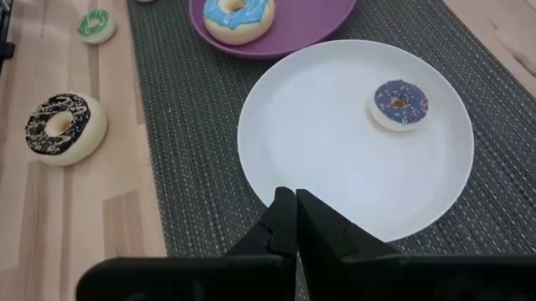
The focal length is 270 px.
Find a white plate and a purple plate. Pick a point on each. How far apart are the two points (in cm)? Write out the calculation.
White plate: pixel (335, 176), depth ≈ 24.2 cm
Purple plate: pixel (310, 21), depth ≈ 31.3 cm
Offset in the image plane ≈ 17.3 cm
Depth offset = 31.3 - 24.2 = 7.1 cm
Distance = sqrt(offset in the image plane^2 + depth offset^2) = sqrt(17.3^2 + 7.1^2) = 18.7 cm
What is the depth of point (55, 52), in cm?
37.2
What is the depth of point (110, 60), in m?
0.35
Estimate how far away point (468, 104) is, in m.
0.25
